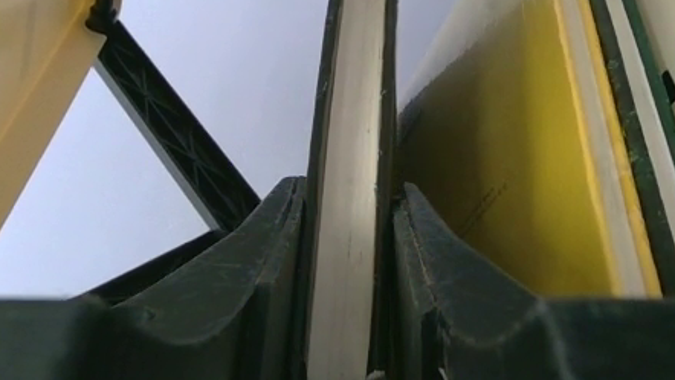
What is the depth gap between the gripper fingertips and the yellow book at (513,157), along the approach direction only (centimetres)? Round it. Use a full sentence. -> Along where the gripper points, the separation between its tips and the yellow book at (513,157) is 3 centimetres.
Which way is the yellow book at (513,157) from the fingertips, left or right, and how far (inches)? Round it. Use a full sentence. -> Laterally, the yellow book at (513,157) lies away from the gripper tips by 2 inches right.
